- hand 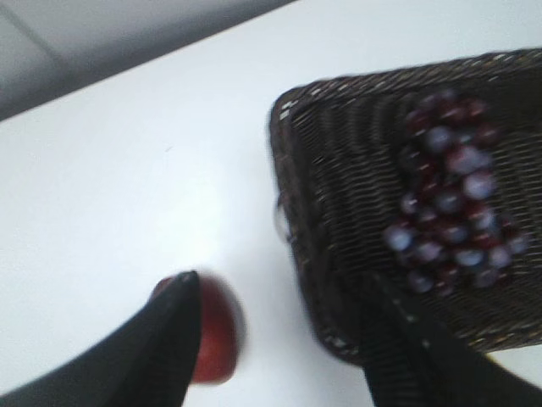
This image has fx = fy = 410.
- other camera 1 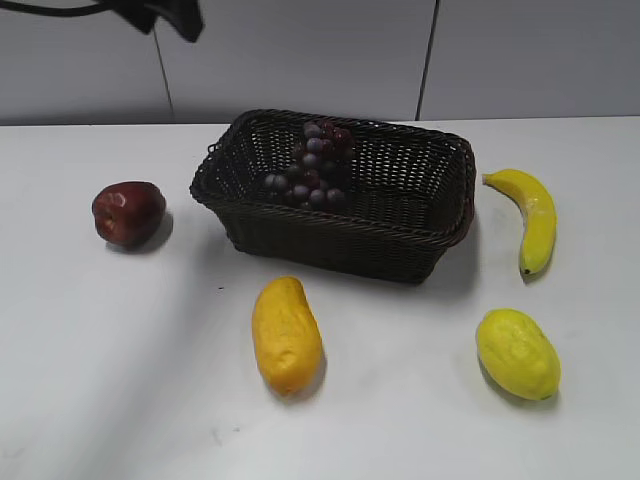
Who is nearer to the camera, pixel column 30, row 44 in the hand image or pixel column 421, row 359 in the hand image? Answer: Pixel column 421, row 359 in the hand image is in front.
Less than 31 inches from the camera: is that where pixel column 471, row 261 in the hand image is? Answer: Yes
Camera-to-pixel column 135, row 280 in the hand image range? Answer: 14.1 inches or so.
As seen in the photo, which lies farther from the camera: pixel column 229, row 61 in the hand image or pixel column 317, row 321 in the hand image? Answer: It would be pixel column 229, row 61 in the hand image.
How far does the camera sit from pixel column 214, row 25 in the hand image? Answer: The camera is 16.7 inches from pixel column 214, row 25 in the hand image.
